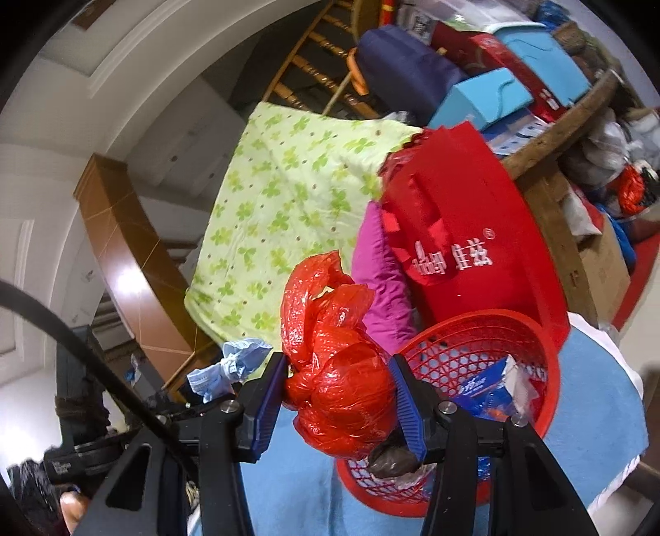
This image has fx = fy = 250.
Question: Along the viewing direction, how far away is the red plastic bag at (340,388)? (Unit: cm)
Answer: Estimated at 9.9 cm.

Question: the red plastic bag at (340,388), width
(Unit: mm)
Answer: Approximately 47 mm.

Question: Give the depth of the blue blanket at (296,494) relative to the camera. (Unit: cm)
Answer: I'd estimate 37.7 cm.

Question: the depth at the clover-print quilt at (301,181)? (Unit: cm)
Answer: 96.4 cm, roughly.

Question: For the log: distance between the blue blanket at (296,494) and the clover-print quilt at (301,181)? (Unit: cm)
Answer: ~103.1 cm

